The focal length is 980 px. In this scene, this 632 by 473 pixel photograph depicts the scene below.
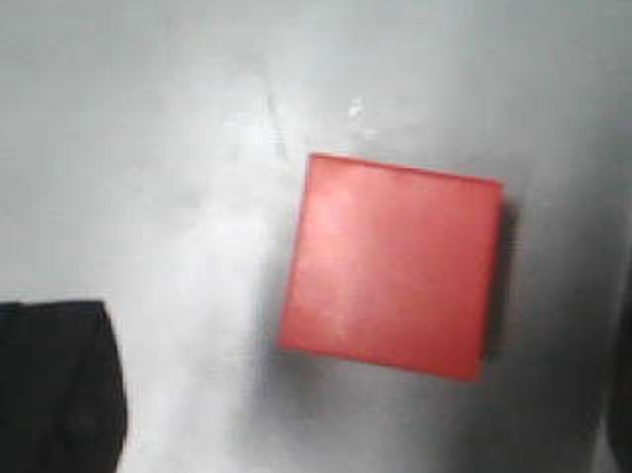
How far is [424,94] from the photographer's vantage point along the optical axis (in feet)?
0.720

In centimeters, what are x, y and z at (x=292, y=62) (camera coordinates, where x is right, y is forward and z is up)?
(-0.5, 22.4, 4.0)

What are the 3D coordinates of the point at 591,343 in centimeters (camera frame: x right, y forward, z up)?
(5.9, 21.3, -2.2)

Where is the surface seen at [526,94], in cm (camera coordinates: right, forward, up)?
(4.7, 21.6, 3.2)

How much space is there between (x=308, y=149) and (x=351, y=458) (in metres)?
0.068

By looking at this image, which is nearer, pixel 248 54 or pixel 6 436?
pixel 6 436

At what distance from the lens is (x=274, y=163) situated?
22.4 cm

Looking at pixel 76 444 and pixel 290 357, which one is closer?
pixel 76 444

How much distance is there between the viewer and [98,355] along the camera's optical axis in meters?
0.111

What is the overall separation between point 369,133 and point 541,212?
0.137 ft

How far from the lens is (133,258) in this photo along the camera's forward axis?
0.751ft

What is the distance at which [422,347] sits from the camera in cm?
17.9

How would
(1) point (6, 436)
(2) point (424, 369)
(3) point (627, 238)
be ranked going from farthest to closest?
1. (3) point (627, 238)
2. (2) point (424, 369)
3. (1) point (6, 436)

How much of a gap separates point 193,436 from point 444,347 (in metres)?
0.073

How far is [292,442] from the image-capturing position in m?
0.224

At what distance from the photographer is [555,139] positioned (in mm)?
215

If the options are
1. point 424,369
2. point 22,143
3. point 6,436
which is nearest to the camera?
point 6,436

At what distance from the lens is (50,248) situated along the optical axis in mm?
232

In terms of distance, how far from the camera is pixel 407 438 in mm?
220

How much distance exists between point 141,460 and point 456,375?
0.085 m

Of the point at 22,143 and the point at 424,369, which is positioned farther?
the point at 22,143

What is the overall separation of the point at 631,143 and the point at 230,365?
10.1cm

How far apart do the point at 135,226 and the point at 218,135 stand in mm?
28
